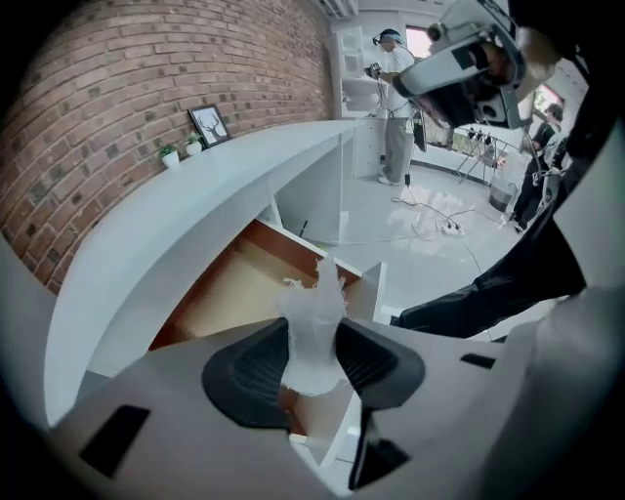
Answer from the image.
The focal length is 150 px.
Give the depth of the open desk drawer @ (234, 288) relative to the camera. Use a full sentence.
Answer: The open desk drawer @ (234, 288) is at a depth of 28.7 centimeters.
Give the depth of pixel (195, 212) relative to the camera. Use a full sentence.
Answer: Pixel (195, 212) is at a depth of 8.5 centimeters.
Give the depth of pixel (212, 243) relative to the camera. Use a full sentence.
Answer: Pixel (212, 243) is at a depth of 16.4 centimeters.
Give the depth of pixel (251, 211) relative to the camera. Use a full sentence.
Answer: Pixel (251, 211) is at a depth of 21.7 centimeters.
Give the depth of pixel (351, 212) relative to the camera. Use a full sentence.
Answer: Pixel (351, 212) is at a depth of 127.6 centimeters.
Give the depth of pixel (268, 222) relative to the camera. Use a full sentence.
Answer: Pixel (268, 222) is at a depth of 28.0 centimeters.
